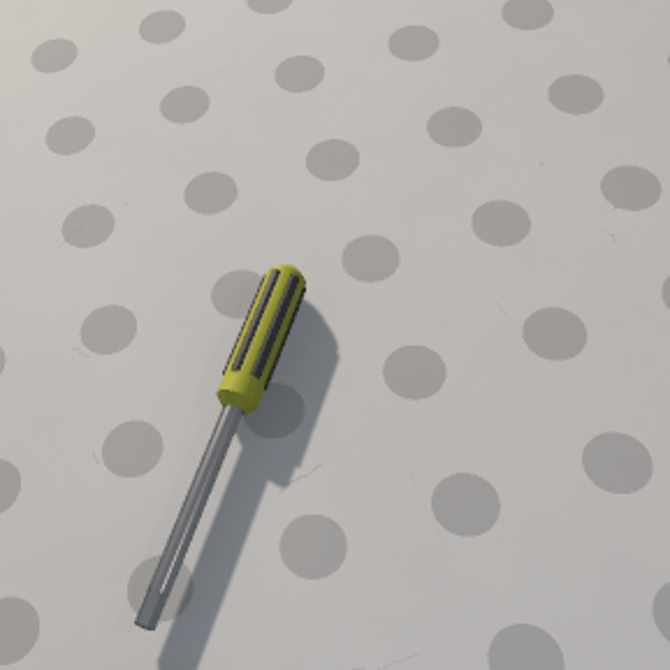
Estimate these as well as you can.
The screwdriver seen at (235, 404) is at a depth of 266mm.
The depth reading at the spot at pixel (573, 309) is 292mm.
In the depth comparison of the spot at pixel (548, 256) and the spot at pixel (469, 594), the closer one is the spot at pixel (469, 594).
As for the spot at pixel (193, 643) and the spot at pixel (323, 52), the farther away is the spot at pixel (323, 52).
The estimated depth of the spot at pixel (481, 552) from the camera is 252mm.
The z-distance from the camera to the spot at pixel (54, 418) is 277mm.
